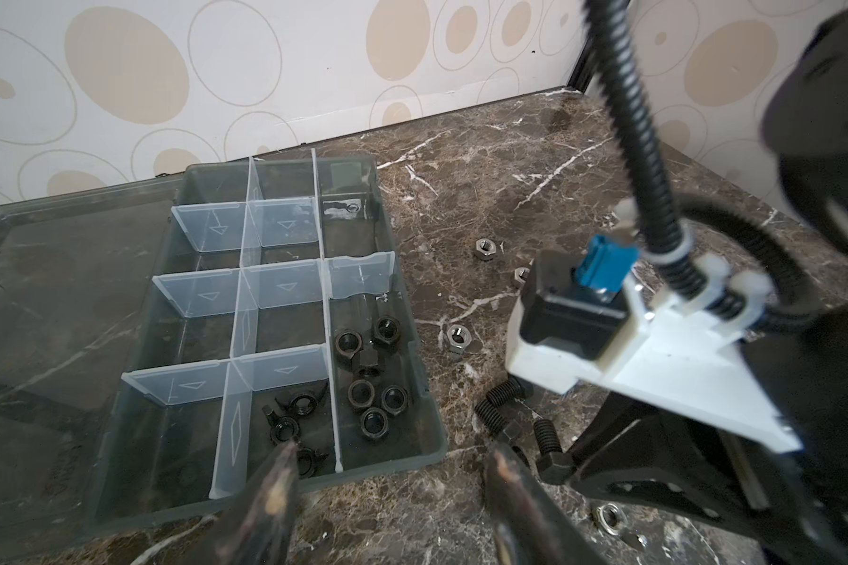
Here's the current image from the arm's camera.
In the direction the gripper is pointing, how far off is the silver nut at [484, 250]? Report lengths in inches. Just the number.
10.6
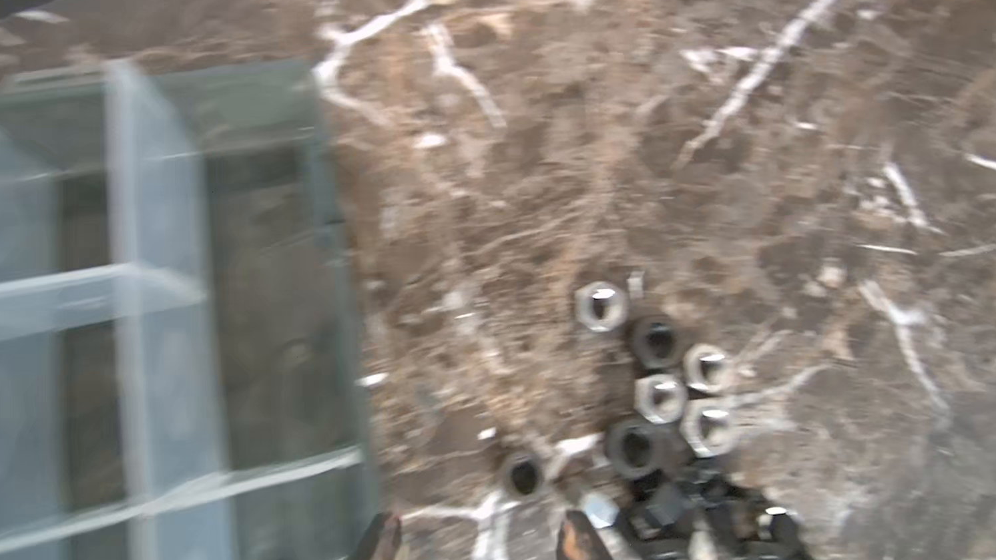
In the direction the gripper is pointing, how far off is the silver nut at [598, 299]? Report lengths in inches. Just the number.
5.1
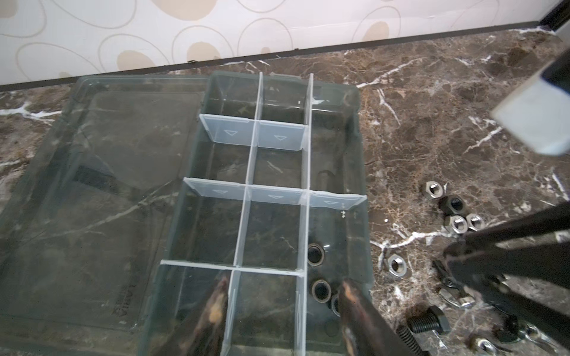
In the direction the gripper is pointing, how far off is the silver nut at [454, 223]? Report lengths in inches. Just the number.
5.6
